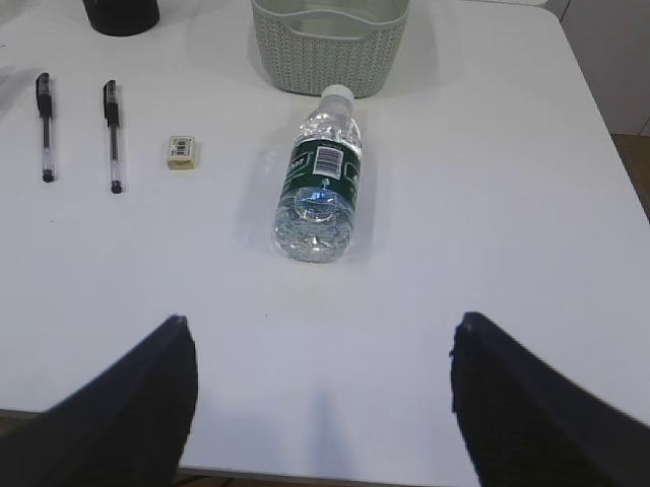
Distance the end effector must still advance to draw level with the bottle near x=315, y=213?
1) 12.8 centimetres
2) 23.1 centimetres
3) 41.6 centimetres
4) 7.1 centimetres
2) 23.1 centimetres
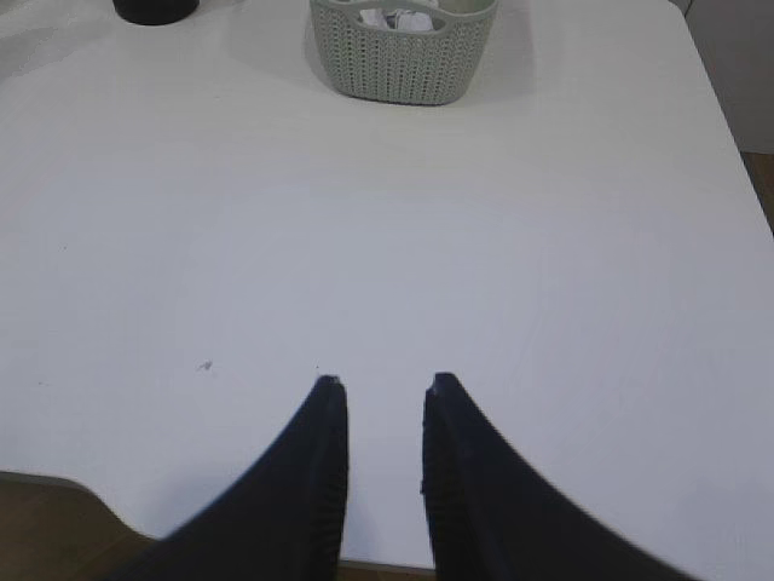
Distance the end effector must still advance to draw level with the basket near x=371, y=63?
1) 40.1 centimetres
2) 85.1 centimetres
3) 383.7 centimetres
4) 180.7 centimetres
1) 40.1 centimetres
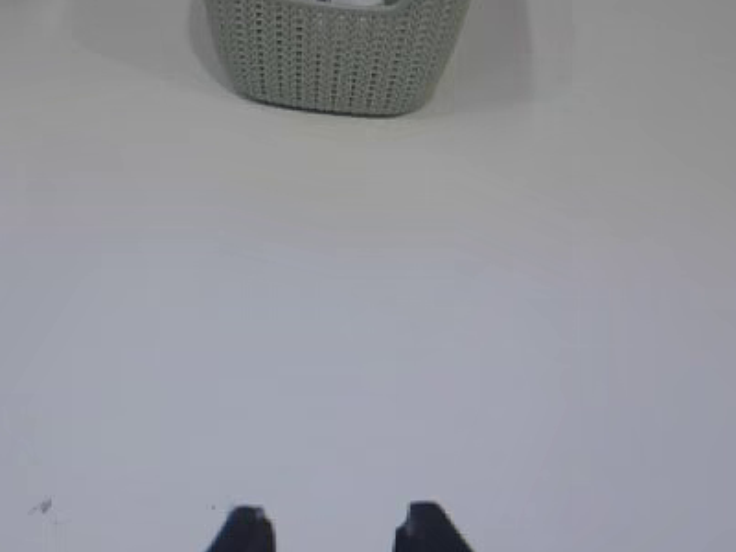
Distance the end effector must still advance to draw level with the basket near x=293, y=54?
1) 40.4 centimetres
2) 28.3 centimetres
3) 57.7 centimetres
1) 40.4 centimetres
